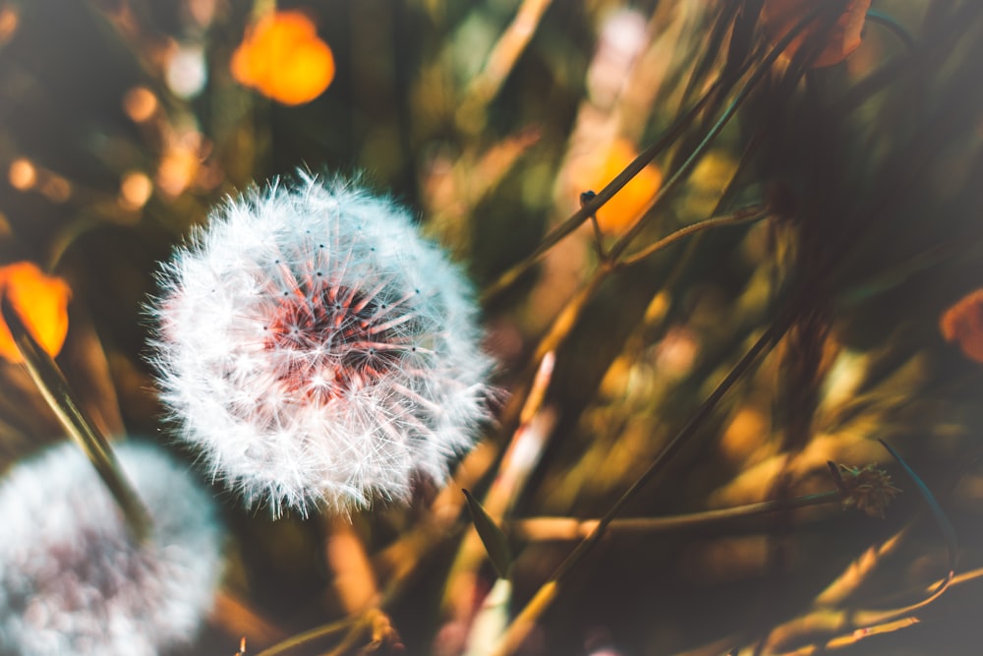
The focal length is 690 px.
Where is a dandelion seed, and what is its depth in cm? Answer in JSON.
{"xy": [319, 349], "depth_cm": 8.3}
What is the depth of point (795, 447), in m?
0.09
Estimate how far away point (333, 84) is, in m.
0.09
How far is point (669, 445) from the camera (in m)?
0.09
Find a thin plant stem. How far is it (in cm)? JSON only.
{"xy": [660, 522], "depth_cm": 9.1}
